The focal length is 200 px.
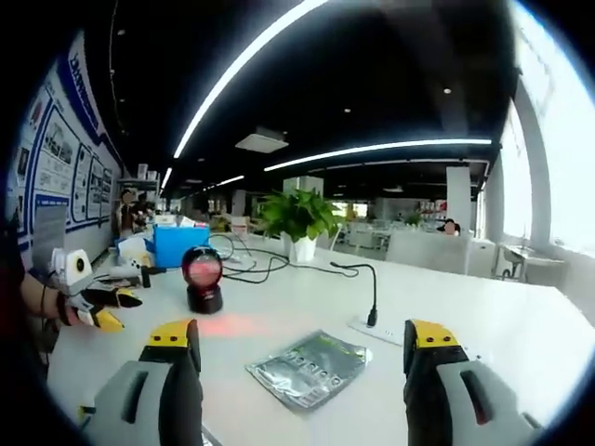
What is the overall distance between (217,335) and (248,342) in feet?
0.195

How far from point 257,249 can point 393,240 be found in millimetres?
750

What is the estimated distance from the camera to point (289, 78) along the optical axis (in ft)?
6.798

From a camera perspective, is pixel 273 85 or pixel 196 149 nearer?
pixel 273 85

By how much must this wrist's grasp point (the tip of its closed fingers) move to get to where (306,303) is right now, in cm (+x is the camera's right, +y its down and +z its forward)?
(-1.8, 12.3, 32.4)

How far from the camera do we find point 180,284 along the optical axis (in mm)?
464

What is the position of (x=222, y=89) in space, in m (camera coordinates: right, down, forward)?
(-1.130, -1.829, 1.918)

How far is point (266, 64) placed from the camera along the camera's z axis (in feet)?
5.789

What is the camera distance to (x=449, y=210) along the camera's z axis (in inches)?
158.78

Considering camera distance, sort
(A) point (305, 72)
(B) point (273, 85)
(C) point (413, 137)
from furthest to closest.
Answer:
(C) point (413, 137)
(B) point (273, 85)
(A) point (305, 72)

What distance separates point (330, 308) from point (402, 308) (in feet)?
0.578

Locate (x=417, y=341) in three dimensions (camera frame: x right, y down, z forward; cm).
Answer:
(5.3, 5.5, 7.4)

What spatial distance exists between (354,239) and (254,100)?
345.9cm

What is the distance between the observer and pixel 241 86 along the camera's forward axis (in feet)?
7.171

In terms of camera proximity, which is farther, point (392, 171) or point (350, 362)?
point (392, 171)

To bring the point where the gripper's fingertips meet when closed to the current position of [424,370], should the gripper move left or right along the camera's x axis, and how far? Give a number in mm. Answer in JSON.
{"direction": "right", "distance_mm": 37}

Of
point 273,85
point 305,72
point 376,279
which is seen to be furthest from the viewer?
point 273,85

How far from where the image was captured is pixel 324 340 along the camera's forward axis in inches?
11.71

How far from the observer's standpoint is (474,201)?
4098 millimetres

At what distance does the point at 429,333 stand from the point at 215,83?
2.874 metres

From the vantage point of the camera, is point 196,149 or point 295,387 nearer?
point 295,387

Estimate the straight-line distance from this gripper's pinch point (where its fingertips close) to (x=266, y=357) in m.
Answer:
0.195

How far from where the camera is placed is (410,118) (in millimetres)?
2606

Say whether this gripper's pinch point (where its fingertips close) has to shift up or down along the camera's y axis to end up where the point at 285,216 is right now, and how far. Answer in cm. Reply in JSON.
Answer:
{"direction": "up", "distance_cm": 10.9}

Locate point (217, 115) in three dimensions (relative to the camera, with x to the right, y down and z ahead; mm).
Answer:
(-1695, -2098, 2911)

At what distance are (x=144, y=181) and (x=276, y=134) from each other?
12.894 ft

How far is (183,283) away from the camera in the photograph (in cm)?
47.4
